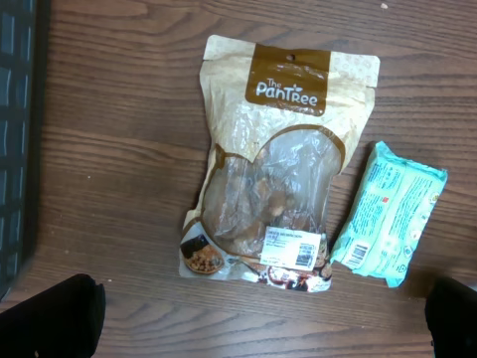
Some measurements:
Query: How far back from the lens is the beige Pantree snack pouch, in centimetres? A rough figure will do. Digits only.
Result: 28
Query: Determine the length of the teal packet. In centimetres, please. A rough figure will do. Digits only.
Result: 12
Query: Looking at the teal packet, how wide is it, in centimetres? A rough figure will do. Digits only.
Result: 7
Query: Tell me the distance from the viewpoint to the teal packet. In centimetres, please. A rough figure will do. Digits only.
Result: 29
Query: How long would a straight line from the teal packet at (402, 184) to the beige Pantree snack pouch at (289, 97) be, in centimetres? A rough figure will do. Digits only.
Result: 13
